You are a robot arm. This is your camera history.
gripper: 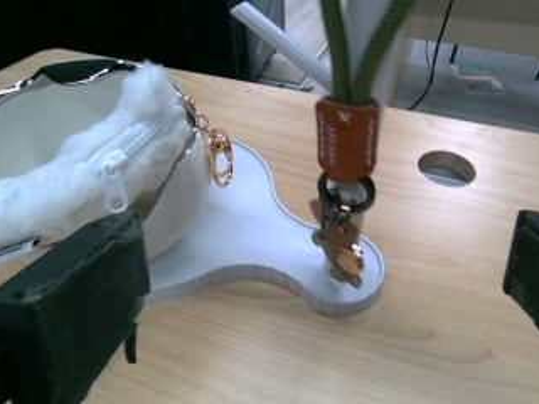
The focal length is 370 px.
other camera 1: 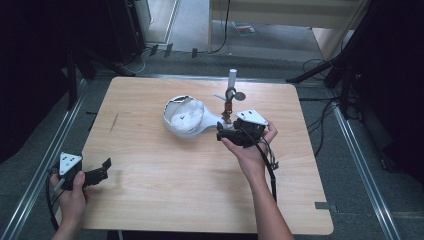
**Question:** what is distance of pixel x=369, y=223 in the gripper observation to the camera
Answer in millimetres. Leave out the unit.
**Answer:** 275

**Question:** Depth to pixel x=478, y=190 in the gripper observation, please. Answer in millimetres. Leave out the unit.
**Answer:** 292

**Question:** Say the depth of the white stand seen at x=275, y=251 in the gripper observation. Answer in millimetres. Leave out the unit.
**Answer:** 245

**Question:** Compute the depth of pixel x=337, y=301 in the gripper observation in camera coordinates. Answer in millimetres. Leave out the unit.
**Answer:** 216

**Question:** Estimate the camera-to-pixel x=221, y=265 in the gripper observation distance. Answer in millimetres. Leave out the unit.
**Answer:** 240

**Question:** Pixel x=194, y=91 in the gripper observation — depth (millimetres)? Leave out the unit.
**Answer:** 430

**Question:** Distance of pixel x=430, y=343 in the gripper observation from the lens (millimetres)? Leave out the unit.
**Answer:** 207

